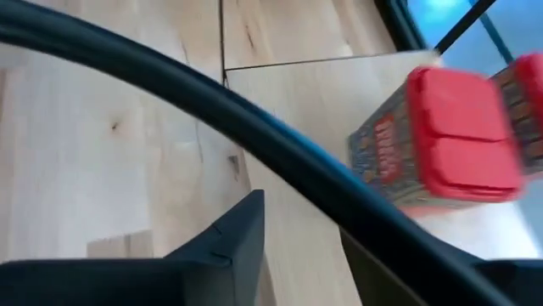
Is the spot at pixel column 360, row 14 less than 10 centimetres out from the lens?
Nope.
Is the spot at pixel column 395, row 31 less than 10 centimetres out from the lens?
Nope.
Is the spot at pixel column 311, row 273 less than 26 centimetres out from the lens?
Yep.
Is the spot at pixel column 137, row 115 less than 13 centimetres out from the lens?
Nope.
